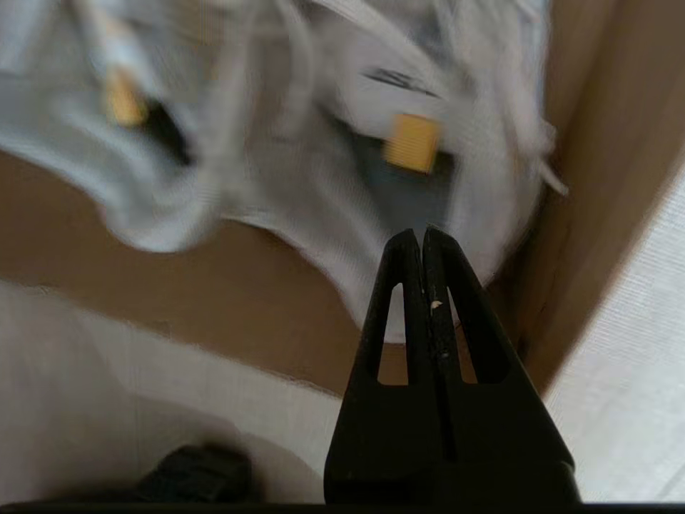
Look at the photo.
Identify the one closer to the camera: the surface at [31, 457] or the surface at [128, 415]. Answer in a sentence.
=> When the surface at [31, 457] and the surface at [128, 415] are compared by distance to the camera, the closer is the surface at [128, 415].
Which of the two, the surface at [144, 417] or the surface at [651, 472], is further from the camera? Answer in a sentence.
=> Looking at the surface at [144, 417] and the surface at [651, 472], the one further back is the surface at [144, 417].
Could you tell me how far apart the surface at [646, 302] and the surface at [651, 472] really are? Measure in inches. Answer in a sentence.
=> The straight-line distance between the surface at [646, 302] and the surface at [651, 472] is 6.1 in.
What distance separates the surface at [646, 302] from the camera? Measure in inches. Answer in a sentence.
=> From where the picture was taken, the surface at [646, 302] is about 10.1 in away.
